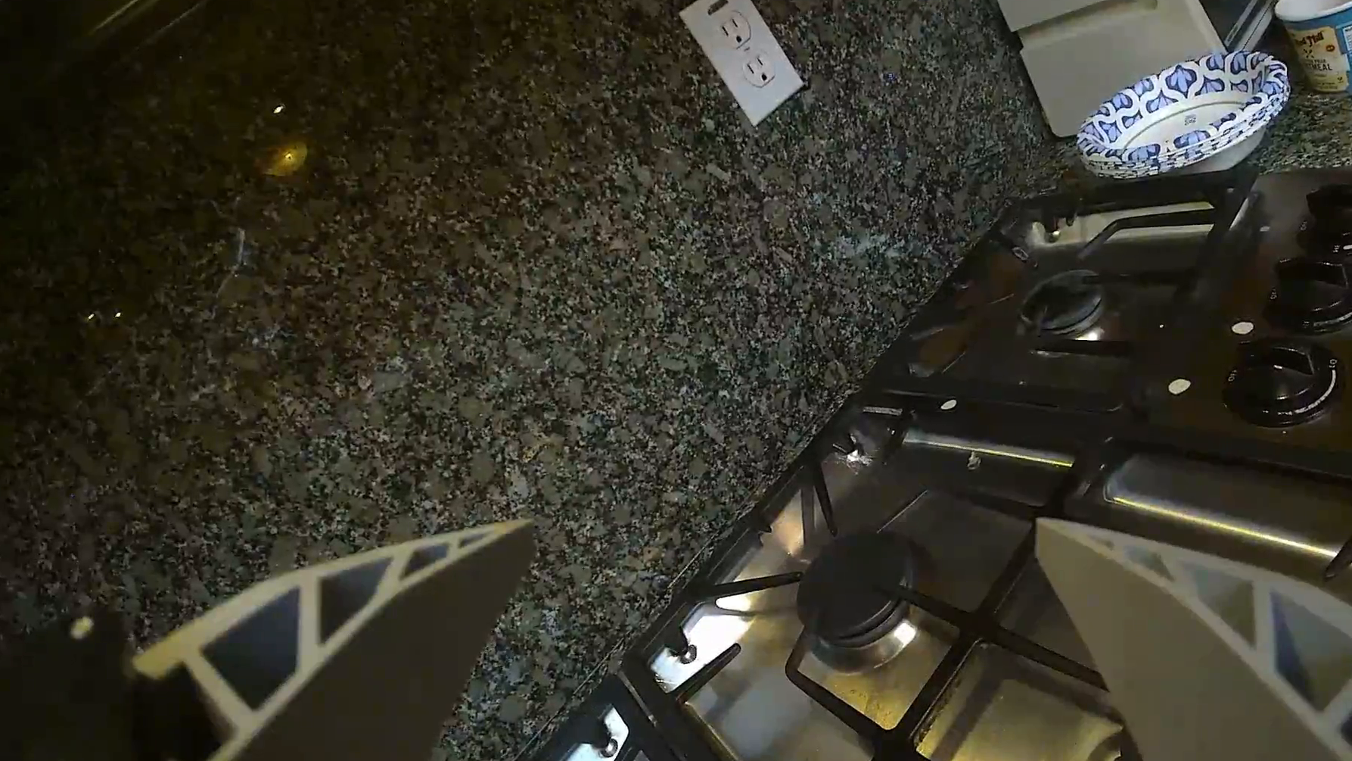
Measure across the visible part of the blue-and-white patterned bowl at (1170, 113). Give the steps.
Physical size ≈ 18.3 cm
Edges: (1080, 155), (1286, 73)
Apparent size = √((1286 - 1080)² + (155 - 73)²) = 222 px
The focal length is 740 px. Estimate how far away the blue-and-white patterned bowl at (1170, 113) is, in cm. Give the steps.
Depth = focal length · physical size / apparent size = 740 · 18.3 / 222 = 61.0 cm
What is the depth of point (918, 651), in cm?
40.9
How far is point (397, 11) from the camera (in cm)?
47.6
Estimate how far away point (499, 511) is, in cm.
53.1
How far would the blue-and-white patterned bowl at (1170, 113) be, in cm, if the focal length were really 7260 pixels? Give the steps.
Depth = focal length · physical size / apparent size = 7260 · 18.3 / 222 = 598.5 cm
